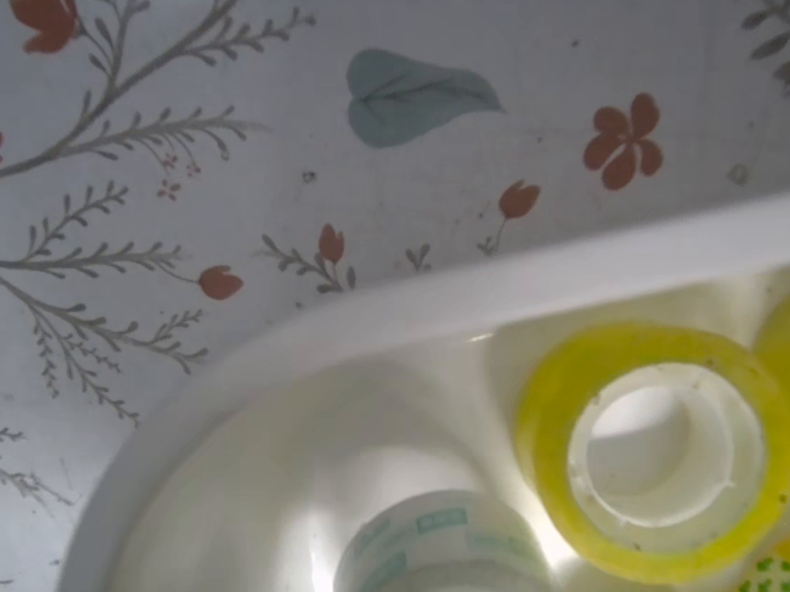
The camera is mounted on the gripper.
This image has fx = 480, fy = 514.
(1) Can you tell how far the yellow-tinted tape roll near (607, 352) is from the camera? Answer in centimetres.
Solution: 9.2 cm from the camera.
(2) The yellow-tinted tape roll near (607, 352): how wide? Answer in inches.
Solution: My estimate is 1.9 in.
